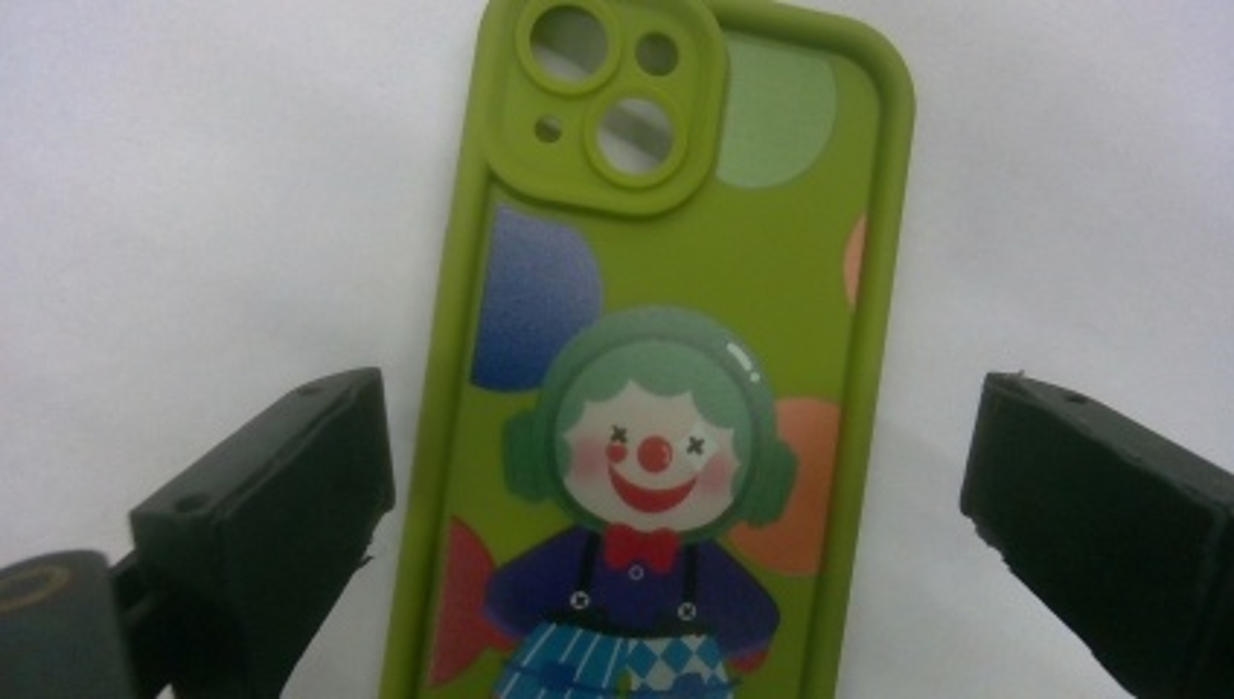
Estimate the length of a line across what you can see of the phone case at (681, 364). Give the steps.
Physical size ≈ 7.5 cm
Edge pixels: (434, 330), (875, 391)
Apparent size = √((875 - 434)² + (391 - 330)²) = 445 px
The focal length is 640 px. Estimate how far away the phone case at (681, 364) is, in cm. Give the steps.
Distance from the camera = focal length × physical size / apparent size = 640 × 7.5 / 445 = 10.8 cm
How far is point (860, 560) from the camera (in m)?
0.121
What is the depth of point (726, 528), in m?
0.107
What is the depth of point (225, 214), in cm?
11.1
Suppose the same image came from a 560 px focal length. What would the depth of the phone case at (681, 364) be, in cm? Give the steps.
Distance from the camera = focal length × physical size / apparent size = 560 × 7.5 / 445 = 9.4 cm
